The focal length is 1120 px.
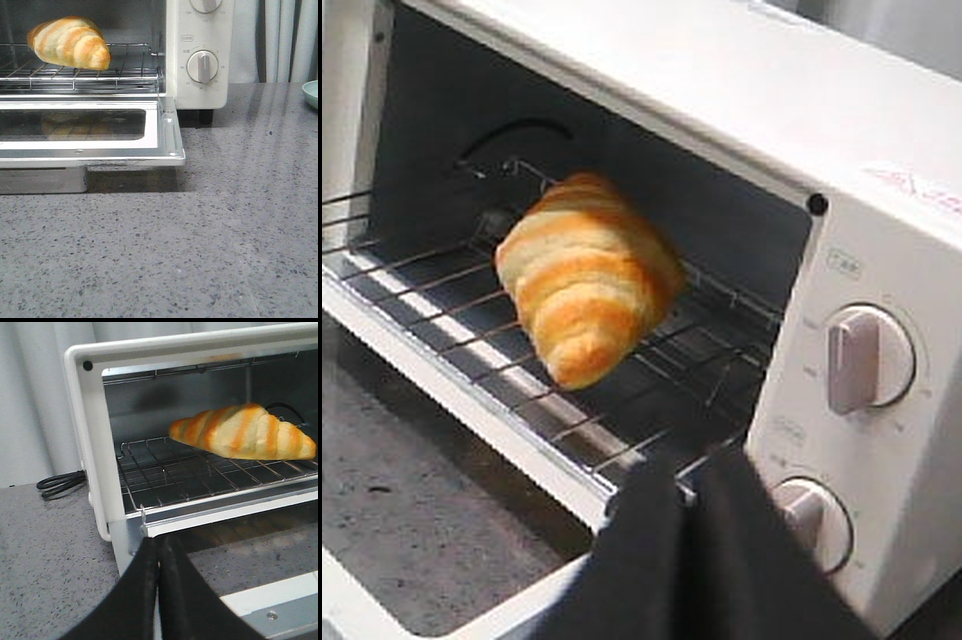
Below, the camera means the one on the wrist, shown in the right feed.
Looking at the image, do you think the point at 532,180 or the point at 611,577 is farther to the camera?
the point at 532,180

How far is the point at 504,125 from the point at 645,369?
0.548 feet

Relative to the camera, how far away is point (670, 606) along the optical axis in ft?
0.283

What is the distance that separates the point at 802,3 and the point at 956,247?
1.426 ft

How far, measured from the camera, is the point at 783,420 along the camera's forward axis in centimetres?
42.0

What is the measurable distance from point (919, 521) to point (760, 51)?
0.732ft

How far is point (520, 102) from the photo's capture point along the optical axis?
25.47 inches

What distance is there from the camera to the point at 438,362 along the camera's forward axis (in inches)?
21.46

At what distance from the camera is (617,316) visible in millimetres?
475

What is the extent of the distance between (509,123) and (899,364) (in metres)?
0.341

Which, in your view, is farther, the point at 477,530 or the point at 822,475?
the point at 477,530

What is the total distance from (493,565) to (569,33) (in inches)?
8.80

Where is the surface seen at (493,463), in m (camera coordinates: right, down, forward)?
(-0.069, 0.067, 0.542)

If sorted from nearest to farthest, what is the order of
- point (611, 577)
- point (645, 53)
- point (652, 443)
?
point (611, 577) < point (645, 53) < point (652, 443)

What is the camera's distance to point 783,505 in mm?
418

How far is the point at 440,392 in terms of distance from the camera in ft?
1.734

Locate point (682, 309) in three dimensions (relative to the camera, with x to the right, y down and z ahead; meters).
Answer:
(0.024, -0.006, 0.663)

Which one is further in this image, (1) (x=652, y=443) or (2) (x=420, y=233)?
(2) (x=420, y=233)

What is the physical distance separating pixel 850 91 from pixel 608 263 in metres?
0.130

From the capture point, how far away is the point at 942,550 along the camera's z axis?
18.01 inches

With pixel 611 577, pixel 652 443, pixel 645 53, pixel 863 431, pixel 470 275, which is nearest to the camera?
pixel 611 577

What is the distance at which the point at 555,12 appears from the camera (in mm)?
486

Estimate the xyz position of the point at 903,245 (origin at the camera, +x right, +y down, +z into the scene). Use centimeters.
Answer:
(8.7, -2.5, 36.8)
